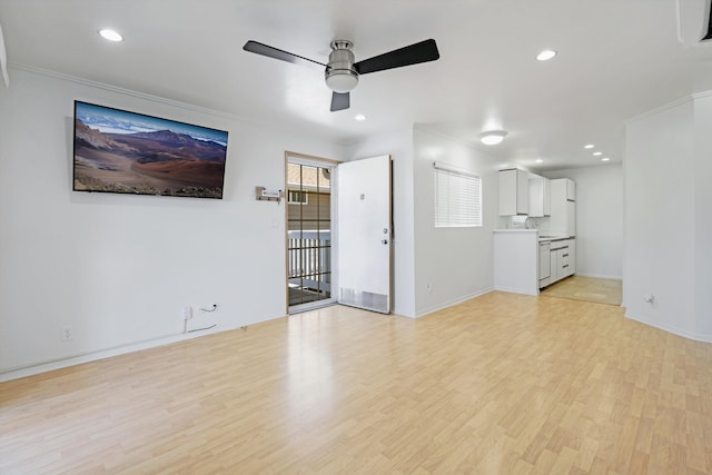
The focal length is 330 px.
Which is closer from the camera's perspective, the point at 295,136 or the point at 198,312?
the point at 198,312

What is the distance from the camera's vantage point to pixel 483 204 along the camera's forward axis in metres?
6.01

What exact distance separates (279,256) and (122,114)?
2.28 metres

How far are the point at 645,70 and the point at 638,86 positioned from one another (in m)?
0.39

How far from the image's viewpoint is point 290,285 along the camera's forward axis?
5473 mm

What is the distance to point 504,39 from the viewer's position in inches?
92.5

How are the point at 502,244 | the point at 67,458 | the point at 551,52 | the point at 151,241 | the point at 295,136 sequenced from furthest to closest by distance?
1. the point at 502,244
2. the point at 295,136
3. the point at 151,241
4. the point at 551,52
5. the point at 67,458

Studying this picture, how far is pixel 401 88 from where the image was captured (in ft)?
10.4

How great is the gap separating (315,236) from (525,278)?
3.80 m

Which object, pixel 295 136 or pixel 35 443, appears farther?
pixel 295 136

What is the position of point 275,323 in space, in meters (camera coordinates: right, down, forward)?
(-1.04, 1.10, 4.25)

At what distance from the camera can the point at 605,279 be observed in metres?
7.25

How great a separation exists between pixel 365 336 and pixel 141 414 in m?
2.15

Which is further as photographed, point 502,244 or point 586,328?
point 502,244

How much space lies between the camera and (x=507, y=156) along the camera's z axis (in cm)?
630

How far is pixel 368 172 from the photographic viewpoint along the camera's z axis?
4.75 metres

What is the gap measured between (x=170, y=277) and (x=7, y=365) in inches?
53.2

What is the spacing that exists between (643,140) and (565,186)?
3.31m

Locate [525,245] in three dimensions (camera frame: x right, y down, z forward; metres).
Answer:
(3.03, 0.14, 5.90)

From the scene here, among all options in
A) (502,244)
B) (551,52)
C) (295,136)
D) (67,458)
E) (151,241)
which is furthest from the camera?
(502,244)

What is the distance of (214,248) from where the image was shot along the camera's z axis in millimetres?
3875

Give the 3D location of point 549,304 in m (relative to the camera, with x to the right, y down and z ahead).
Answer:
(2.99, 1.03, 5.12)

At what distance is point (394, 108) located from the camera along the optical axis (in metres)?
3.73
